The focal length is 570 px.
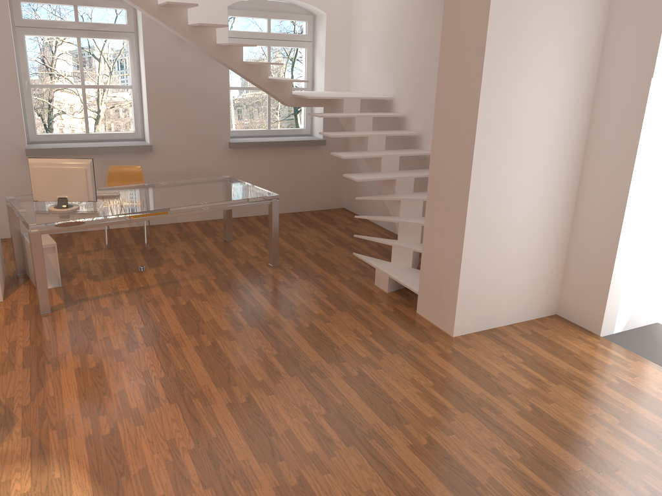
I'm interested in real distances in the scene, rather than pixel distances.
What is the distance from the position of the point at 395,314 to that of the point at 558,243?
1468mm

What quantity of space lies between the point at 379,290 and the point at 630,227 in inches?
84.7

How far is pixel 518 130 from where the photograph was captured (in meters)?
4.17

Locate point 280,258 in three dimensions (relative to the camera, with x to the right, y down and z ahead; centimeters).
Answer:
(-54, 11, 611)

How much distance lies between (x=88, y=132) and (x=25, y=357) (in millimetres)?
3639

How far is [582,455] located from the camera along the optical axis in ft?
10.4

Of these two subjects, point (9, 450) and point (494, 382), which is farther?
point (494, 382)

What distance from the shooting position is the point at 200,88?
6.91 m

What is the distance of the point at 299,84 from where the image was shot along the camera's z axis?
31.7ft

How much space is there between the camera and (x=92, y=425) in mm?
3270

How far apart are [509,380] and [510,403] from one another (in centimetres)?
30

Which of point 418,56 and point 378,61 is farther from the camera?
point 378,61

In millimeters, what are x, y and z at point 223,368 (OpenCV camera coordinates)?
(-736, 825, 3921)

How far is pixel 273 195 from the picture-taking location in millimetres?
5628

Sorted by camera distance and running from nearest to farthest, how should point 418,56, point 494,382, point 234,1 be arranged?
point 494,382 < point 418,56 < point 234,1

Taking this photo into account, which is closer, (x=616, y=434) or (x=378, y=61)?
(x=616, y=434)

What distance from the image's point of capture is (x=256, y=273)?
5.67 metres

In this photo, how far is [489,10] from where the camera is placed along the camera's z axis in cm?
376

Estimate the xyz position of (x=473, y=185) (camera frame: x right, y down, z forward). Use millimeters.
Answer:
(1026, -449, 4128)

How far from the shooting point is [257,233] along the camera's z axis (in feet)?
22.8

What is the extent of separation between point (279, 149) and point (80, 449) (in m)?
5.16

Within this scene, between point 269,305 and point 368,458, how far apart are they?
210 cm

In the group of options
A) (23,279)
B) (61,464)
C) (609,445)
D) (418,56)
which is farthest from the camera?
(418,56)
